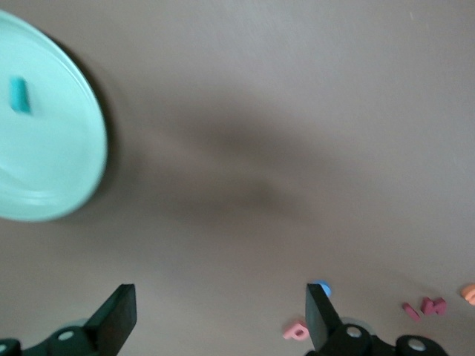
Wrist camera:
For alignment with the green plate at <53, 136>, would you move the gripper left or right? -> left
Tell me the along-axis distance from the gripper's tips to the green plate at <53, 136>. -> ~137 millimeters
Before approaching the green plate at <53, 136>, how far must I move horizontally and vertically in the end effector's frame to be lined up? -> left 181 millimeters, up 96 millimeters
